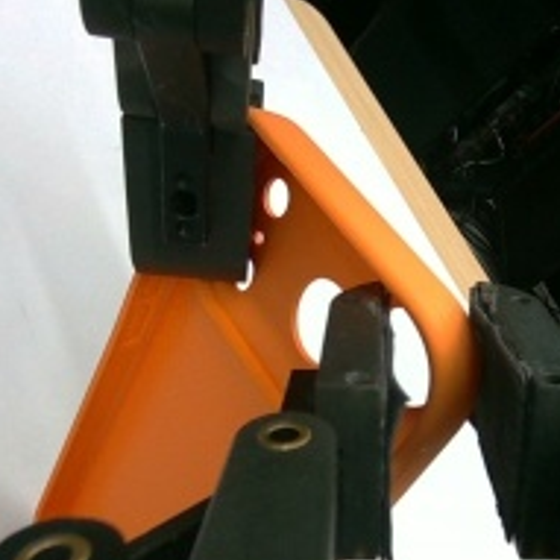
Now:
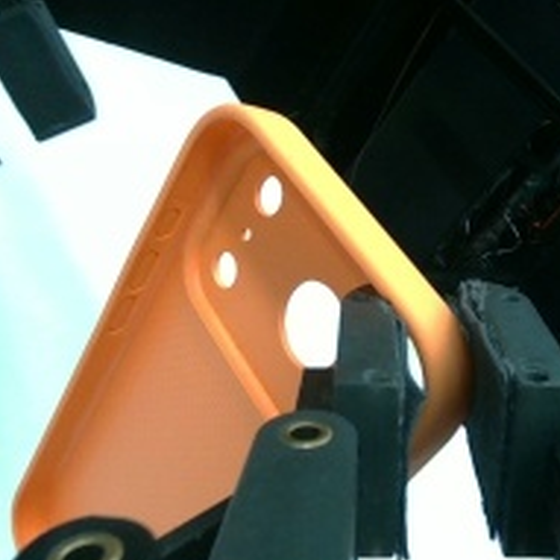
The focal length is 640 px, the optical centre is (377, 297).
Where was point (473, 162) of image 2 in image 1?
[471, 67]
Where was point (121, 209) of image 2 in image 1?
hidden
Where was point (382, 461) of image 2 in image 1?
on the gripper
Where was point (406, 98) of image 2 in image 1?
out of view
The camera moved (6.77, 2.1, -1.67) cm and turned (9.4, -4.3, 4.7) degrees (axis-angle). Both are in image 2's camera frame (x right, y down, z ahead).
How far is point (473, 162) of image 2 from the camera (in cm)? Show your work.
In image 1: (471, 67)
Lens distortion: small
Corrected for the turn = (471, 67) rotated by (-9.4, 4.3, -4.7) degrees = (501, 169)
Shift in x = 501 − 473 = 28 px
Pixels from centre = 501 − 377 = 124 px
Depth = (focal length × move right − pixels from centre × move ahead) ÷ shift = (640 × 6.77 − 124 × (-1.67)) ÷ 28 = (4332.8 − (-207.08)) ÷ 28 = 4539.88 ÷ 28 = 162.1 cm
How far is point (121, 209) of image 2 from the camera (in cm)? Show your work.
In image 1: hidden, so can't triangulate
Estimated depth ≈ 39.6 cm
